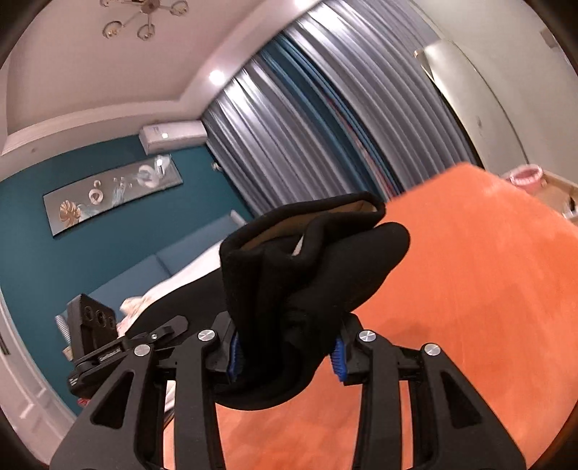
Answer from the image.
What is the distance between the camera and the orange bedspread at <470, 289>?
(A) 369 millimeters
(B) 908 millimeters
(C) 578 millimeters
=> A
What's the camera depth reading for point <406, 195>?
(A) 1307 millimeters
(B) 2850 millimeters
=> A
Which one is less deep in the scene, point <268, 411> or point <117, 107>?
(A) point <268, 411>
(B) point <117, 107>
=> A
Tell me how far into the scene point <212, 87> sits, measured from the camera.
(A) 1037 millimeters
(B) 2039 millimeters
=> B
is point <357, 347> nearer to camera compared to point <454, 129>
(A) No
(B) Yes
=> B
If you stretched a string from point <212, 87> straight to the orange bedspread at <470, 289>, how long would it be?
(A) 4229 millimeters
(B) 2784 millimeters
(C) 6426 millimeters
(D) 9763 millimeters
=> B
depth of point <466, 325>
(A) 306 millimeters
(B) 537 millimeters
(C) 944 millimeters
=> A
